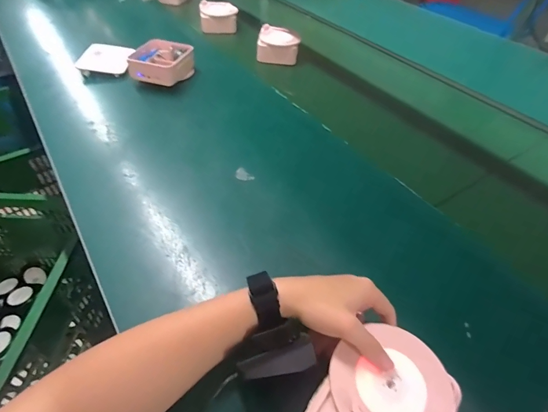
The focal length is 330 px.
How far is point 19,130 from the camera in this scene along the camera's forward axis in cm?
143.8

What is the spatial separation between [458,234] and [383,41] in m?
0.93

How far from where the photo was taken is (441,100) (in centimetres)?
115.1

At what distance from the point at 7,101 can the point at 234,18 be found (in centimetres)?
104.9

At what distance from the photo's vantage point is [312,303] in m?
0.30

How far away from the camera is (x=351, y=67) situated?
4.094 feet

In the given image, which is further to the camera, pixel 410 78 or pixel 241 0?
pixel 241 0

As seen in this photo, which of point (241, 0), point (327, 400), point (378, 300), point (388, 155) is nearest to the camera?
point (327, 400)

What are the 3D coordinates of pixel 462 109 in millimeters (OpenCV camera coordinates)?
(633, -324, 1111)

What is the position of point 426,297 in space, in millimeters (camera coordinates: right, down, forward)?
(399, 239, 866)

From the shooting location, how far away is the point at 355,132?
3.108 ft

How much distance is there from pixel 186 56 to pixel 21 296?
0.96 metres

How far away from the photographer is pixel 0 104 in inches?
52.04

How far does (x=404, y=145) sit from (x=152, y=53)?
678mm

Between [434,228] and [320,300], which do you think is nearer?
[320,300]

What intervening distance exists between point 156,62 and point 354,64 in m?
0.82

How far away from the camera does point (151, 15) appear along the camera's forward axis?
103.4cm

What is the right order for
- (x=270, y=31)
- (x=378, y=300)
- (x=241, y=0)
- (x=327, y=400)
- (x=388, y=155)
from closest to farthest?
(x=327, y=400) → (x=378, y=300) → (x=270, y=31) → (x=388, y=155) → (x=241, y=0)

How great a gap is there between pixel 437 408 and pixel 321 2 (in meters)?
1.47

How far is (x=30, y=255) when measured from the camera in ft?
3.75

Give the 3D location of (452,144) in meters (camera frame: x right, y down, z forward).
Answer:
(0.467, -0.162, 0.867)

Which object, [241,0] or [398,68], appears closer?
[398,68]

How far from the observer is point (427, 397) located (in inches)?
10.83
